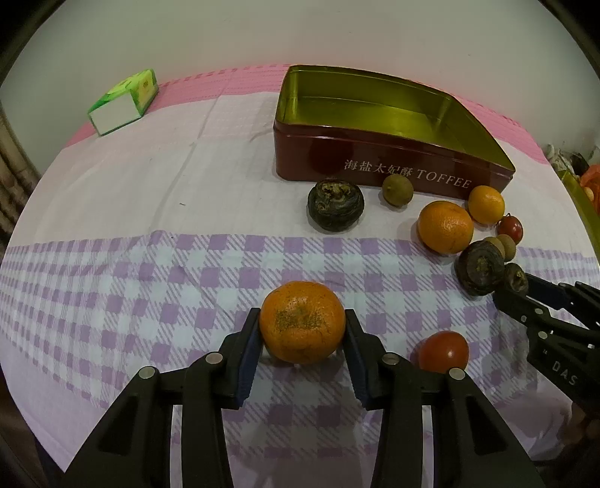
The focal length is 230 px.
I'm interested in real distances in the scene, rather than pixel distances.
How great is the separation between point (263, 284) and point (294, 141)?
98 millimetres

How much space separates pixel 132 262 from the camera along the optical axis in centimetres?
13.8

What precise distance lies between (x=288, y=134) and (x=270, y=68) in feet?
1.075

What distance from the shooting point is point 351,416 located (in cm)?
10.0

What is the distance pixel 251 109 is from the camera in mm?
242

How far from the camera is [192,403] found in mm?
53

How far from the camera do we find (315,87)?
0.246 metres

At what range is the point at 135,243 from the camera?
0.479 feet

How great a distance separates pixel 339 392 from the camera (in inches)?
4.22

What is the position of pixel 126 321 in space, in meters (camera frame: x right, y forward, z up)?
(-0.118, 0.118, -0.046)

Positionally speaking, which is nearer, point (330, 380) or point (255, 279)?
point (330, 380)

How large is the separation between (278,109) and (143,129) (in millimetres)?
237

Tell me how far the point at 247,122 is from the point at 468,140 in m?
0.277

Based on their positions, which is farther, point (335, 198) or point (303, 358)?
point (335, 198)

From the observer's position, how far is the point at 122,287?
0.423 feet

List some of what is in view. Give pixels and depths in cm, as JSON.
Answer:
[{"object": "mandarin", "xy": [302, 322], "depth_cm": 9.5}, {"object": "toffee tin", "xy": [375, 165], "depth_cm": 15.9}]

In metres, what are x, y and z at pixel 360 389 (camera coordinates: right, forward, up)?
(0.022, 0.071, -0.049)

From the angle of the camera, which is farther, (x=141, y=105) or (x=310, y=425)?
(x=141, y=105)
